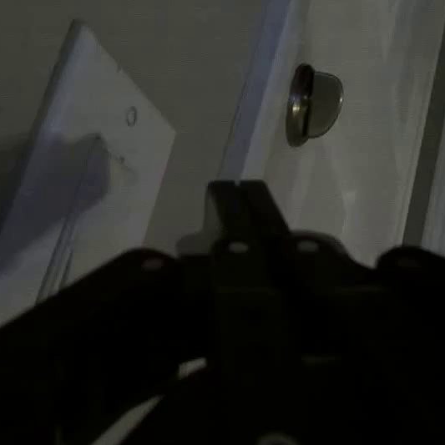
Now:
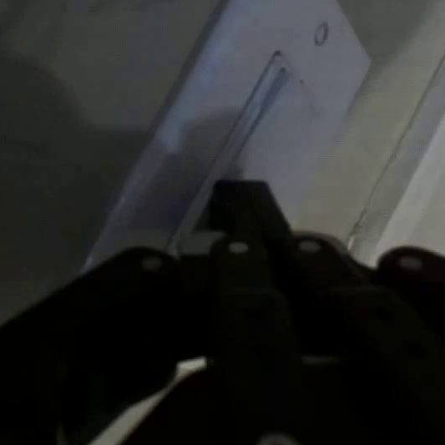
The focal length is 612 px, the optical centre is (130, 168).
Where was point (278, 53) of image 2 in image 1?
[98, 137]
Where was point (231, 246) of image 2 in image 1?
on the gripper
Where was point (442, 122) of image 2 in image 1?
[242, 169]
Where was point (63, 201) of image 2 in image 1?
out of view
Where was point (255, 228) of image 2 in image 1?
on the gripper
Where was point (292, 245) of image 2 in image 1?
on the gripper
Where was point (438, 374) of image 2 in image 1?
on the gripper
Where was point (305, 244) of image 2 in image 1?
on the gripper
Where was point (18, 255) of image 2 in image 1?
out of view
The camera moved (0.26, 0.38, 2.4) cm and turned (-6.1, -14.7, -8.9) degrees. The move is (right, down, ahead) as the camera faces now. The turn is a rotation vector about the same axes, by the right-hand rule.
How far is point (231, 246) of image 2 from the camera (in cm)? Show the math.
Same point in image 1: it moves with the camera, so can't triangulate
Depth by eye ≈ 12.9 cm
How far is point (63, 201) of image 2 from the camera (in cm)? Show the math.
Same point in image 1: out of view, so can't triangulate
Depth by eye ≈ 14.5 cm
